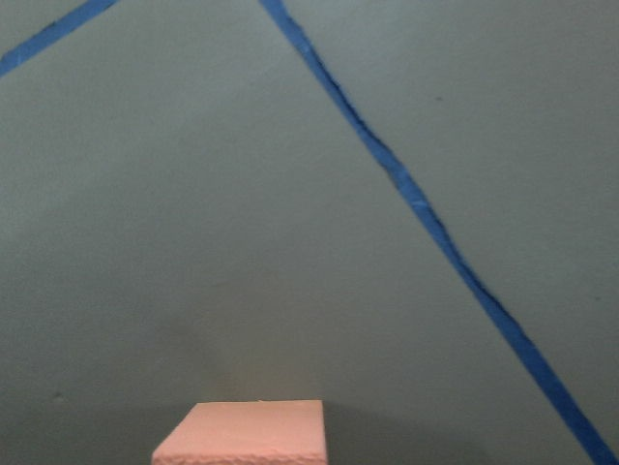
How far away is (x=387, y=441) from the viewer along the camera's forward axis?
0.687 feet

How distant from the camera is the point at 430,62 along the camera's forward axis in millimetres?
230

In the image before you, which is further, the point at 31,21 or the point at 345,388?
the point at 31,21

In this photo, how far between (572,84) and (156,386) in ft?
0.835

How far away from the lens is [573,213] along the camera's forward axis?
22.2 centimetres

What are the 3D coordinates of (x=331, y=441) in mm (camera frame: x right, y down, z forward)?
(10, 96, 210)

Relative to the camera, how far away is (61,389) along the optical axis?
213 millimetres

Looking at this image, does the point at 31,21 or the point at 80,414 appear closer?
the point at 80,414

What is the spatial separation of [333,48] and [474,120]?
0.080 metres

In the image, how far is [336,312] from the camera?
216 mm

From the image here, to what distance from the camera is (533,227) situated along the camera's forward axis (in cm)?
22.1

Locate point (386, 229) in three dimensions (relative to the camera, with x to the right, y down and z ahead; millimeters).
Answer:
(37, -3, 221)

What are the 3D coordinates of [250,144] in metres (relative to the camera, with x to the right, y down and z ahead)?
(-0.030, -0.045, 0.225)

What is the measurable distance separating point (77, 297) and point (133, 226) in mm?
43

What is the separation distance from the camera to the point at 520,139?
0.226 m

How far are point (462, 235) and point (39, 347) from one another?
0.211 m

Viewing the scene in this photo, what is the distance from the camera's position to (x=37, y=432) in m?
0.211

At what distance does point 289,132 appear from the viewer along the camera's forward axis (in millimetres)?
226

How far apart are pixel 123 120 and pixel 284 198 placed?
0.091 metres

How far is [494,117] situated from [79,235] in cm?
21.5
